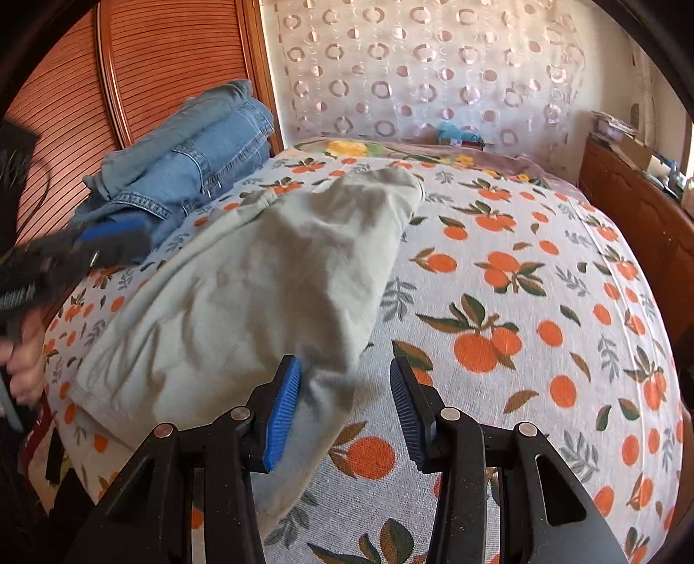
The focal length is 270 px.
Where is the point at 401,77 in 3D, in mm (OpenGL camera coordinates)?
(392, 1505, -1371)

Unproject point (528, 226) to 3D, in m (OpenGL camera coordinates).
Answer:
(0.177, 0.067, -0.209)

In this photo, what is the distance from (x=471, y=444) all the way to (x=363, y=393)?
7.2 centimetres

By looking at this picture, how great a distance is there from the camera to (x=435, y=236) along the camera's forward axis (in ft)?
0.679

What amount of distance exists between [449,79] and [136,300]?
80.21 inches

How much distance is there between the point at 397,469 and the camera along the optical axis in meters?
0.100

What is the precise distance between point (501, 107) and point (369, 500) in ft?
6.870

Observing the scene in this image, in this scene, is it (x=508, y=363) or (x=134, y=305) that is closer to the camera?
(x=508, y=363)

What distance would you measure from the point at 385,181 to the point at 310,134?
2109mm

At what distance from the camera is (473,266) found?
181mm

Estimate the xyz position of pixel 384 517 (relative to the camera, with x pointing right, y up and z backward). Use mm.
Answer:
(17, -95, -85)

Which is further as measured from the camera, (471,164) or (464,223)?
(471,164)

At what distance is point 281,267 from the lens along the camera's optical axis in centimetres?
17.0

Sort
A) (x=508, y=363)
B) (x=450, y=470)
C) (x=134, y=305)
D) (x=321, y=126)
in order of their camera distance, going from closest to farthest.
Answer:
(x=450, y=470) → (x=508, y=363) → (x=134, y=305) → (x=321, y=126)

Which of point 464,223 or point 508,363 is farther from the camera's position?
point 464,223

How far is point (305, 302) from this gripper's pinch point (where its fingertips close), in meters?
0.043

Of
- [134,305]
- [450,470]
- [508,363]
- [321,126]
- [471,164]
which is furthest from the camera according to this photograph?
[321,126]

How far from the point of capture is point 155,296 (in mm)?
169

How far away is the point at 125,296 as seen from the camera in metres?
0.204

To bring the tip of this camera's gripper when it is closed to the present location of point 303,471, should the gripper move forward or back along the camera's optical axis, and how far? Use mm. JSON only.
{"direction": "back", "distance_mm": 31}

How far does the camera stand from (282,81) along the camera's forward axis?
1.600 m

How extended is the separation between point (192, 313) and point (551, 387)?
8.80 inches

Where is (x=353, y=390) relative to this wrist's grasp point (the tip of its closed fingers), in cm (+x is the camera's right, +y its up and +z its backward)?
(0.3, -0.7, 1.0)

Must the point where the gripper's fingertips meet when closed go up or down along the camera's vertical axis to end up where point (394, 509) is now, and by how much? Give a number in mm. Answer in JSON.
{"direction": "down", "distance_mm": 56}

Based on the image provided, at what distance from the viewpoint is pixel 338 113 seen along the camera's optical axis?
171.6 centimetres

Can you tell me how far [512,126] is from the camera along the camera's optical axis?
4.306 ft
